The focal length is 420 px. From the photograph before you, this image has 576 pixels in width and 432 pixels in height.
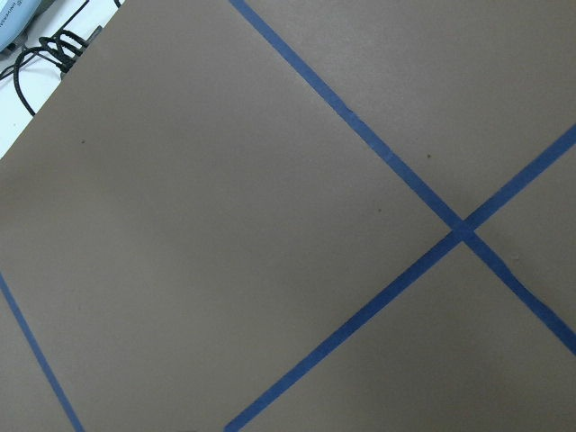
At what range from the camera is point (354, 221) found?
33.3 centimetres

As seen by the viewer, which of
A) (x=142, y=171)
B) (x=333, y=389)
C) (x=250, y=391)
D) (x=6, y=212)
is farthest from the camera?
(x=6, y=212)

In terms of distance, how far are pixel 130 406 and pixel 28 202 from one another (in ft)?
0.83

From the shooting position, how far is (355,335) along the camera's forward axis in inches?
12.80

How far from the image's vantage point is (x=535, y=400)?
0.28 meters

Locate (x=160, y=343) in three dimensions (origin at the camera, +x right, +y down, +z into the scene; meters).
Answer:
(-0.120, 0.120, 0.388)

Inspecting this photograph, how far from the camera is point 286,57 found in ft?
1.21

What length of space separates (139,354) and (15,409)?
0.18m

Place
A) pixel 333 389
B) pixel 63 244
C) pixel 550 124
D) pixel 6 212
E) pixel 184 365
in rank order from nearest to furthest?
1. pixel 550 124
2. pixel 333 389
3. pixel 184 365
4. pixel 63 244
5. pixel 6 212

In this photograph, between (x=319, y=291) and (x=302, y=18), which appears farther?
(x=302, y=18)

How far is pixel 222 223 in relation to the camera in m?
0.38

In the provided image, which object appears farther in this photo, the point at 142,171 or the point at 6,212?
the point at 6,212

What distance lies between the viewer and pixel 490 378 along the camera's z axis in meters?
0.29

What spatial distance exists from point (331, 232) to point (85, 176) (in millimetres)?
275

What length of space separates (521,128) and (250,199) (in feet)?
0.71

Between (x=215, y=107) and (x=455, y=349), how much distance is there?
28.8 centimetres

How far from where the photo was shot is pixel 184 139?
39.9cm

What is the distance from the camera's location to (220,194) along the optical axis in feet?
1.24

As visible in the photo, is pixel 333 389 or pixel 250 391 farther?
pixel 250 391

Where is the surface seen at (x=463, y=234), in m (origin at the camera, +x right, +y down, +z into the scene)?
(0.127, 0.014, 0.304)

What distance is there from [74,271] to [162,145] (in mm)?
164

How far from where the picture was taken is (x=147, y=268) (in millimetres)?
401

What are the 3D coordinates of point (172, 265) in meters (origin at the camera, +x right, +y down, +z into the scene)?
(-0.110, 0.048, 0.391)
